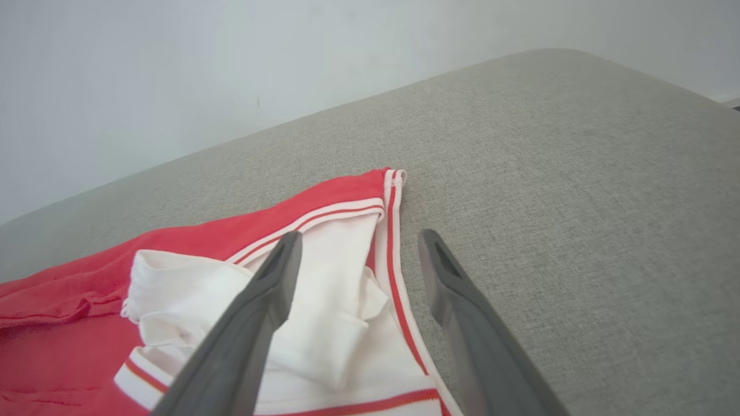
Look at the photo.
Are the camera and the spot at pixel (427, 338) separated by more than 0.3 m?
No
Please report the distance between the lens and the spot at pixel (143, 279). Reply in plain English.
The spot at pixel (143, 279) sits about 0.153 m away.
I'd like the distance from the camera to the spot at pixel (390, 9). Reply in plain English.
I'd say 0.477 m.
